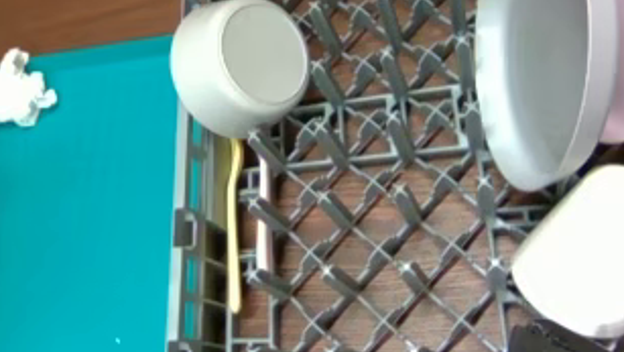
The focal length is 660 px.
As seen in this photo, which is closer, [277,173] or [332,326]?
[332,326]

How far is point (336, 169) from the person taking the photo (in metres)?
0.563

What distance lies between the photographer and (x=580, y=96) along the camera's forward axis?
0.416 meters

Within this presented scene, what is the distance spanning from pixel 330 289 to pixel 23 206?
1.092 ft

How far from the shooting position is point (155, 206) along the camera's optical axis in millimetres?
609

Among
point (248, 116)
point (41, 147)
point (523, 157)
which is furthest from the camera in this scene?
point (41, 147)

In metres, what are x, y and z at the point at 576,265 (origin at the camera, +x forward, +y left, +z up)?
(0.425, -0.152, -0.051)

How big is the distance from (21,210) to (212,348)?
10.93 inches

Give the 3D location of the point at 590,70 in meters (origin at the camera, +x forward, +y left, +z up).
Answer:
(0.359, -0.139, 0.055)

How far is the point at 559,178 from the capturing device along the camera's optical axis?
40.8 cm

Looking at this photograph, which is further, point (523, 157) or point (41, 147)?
point (41, 147)

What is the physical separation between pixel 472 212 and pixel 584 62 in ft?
0.517

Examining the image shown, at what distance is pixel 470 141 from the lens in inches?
21.17

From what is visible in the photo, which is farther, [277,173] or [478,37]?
[277,173]

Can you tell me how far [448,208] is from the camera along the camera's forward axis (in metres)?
0.538

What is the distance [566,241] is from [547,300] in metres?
0.038

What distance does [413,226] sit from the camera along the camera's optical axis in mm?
537

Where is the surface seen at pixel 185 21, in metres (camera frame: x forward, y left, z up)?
(0.522, 0.102, 0.126)

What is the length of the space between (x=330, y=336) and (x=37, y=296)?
11.39 inches

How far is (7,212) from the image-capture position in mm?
653

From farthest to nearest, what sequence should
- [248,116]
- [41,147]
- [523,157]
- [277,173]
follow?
[41,147] > [277,173] > [248,116] > [523,157]

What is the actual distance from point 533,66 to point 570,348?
16.28 inches

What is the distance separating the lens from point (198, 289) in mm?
502
